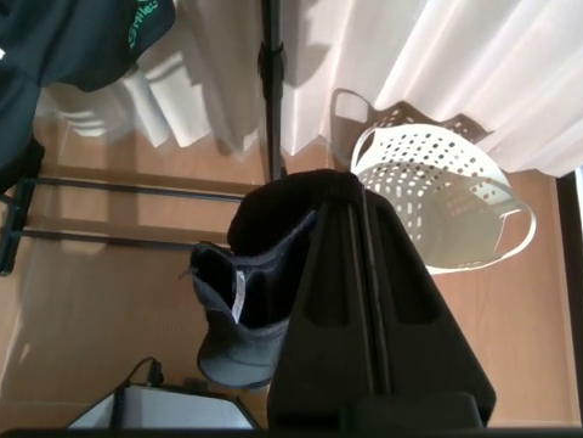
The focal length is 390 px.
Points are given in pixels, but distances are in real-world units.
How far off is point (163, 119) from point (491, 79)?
86.6 centimetres

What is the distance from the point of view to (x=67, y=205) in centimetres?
122.8

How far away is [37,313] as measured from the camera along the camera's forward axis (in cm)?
114.4

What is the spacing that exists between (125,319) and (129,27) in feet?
2.641

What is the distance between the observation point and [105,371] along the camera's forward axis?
1.109m

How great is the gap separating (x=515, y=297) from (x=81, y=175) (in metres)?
1.419

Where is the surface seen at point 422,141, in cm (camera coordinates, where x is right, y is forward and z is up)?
(36.2, 106.4, 21.3)

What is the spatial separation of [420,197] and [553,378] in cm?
70.5

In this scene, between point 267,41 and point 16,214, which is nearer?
point 267,41

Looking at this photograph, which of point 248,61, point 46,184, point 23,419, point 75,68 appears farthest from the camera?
point 46,184

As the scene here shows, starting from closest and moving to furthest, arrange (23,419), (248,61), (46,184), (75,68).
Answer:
(75,68)
(248,61)
(23,419)
(46,184)

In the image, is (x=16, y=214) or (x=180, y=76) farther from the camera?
(x=16, y=214)

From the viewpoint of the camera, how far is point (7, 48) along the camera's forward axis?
0.474 meters

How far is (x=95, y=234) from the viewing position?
3.957 ft

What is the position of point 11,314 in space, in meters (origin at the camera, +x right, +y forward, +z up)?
(-0.764, 1.140, -0.262)

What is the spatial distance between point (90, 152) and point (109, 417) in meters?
0.789

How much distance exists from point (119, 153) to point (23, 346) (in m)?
0.599

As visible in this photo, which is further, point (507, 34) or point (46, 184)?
point (46, 184)

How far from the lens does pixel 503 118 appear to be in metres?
1.036

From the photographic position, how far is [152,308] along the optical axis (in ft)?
3.801

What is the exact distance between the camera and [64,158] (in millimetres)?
1265

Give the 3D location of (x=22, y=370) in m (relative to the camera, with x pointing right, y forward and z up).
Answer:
(-0.713, 1.103, -0.403)

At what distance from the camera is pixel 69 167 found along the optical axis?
4.127ft
